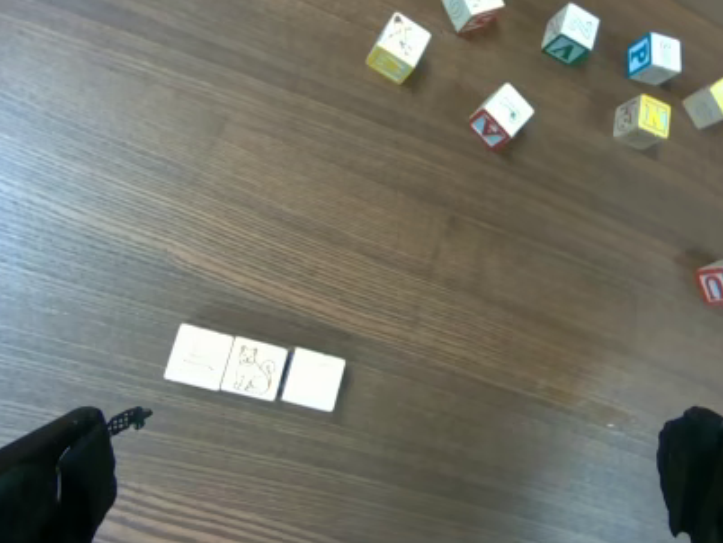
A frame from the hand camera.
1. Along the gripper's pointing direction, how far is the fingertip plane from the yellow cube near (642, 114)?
0.377 meters from the fingertips.
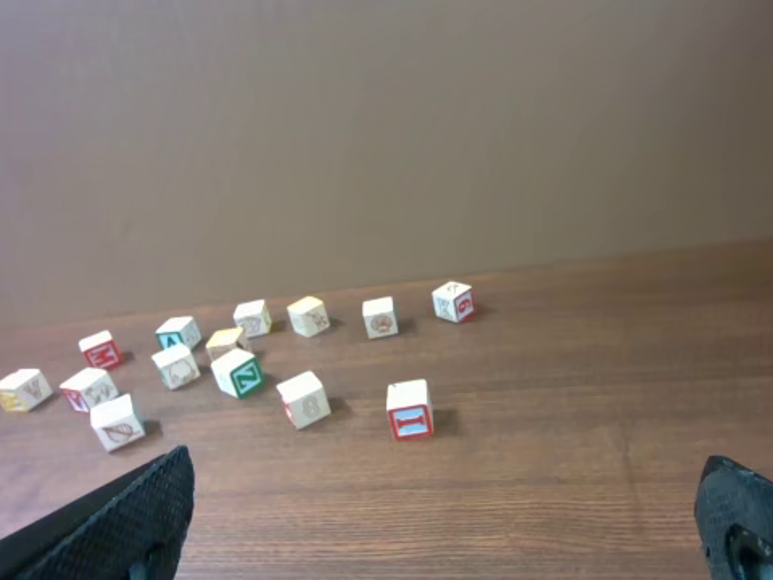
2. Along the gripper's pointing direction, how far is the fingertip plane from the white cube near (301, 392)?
0.267 meters from the fingertips.
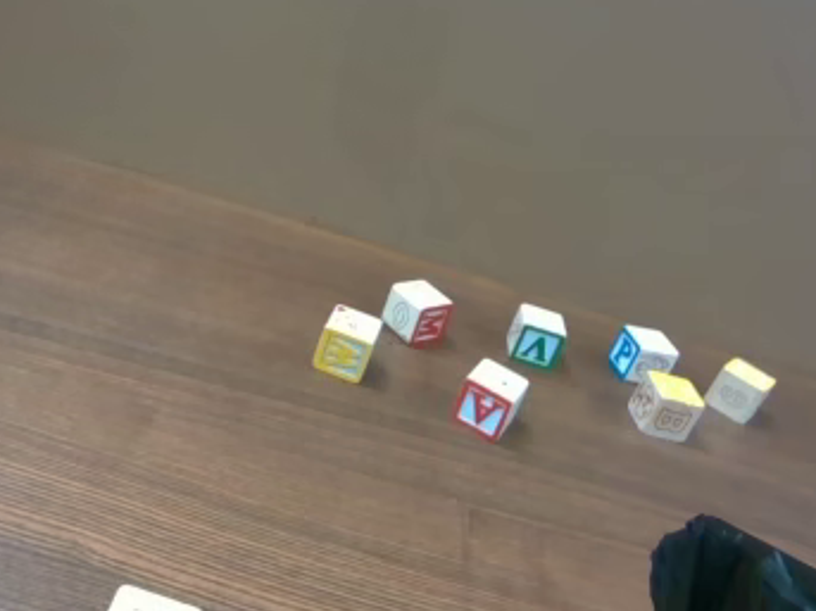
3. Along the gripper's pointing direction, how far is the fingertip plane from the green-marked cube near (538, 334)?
0.376 meters from the fingertips.
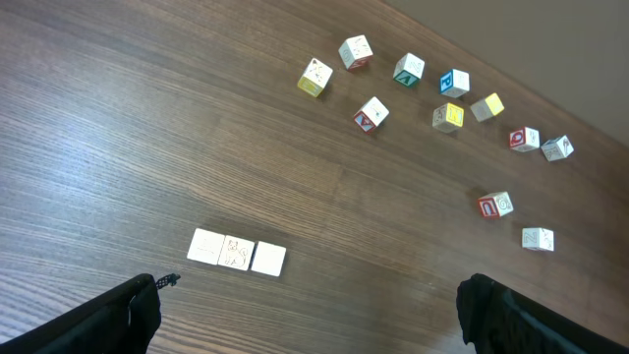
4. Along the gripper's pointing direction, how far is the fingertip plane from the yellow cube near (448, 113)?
0.377 meters from the fingertips.
